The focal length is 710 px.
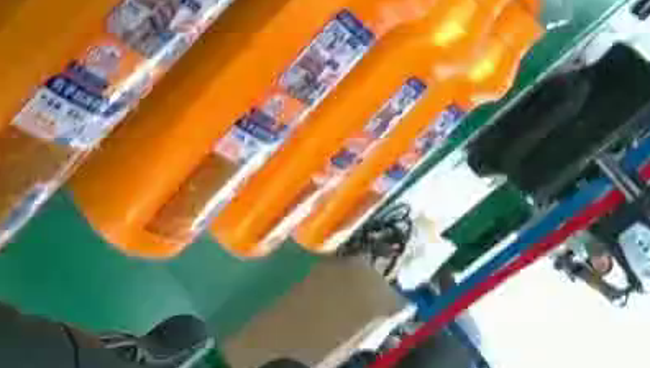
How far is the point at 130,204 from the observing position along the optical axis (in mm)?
370

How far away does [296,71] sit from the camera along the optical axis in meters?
0.37

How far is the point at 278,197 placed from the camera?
49.3cm

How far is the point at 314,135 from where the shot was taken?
0.47 metres

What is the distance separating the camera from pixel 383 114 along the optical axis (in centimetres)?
48.7

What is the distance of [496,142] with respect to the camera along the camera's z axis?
3.158ft

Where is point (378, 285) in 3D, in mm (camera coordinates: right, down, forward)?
(75, 145, 1022)

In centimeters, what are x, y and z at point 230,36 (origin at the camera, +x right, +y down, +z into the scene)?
(-4.8, -7.4, 35.6)

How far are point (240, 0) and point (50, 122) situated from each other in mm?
132

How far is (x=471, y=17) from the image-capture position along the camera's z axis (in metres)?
0.47

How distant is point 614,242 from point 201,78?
3762 millimetres

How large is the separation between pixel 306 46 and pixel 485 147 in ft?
2.12

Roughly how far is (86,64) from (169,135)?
0.11 meters

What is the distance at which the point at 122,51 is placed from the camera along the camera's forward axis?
26.1 cm

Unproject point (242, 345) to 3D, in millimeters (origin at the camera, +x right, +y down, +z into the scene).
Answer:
(-120, 232, 1009)

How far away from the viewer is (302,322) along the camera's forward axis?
1.00 m

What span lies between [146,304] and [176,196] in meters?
0.34
